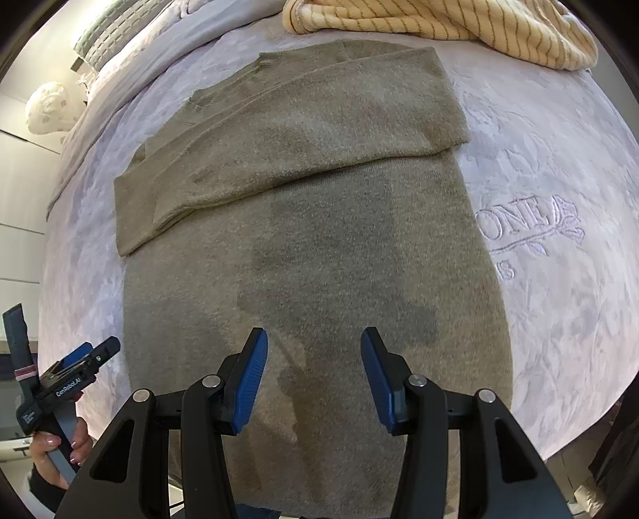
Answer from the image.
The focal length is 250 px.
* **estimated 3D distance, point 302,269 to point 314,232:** 2.9 cm
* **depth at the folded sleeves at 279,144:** 20.5 cm
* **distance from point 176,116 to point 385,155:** 31.8 cm
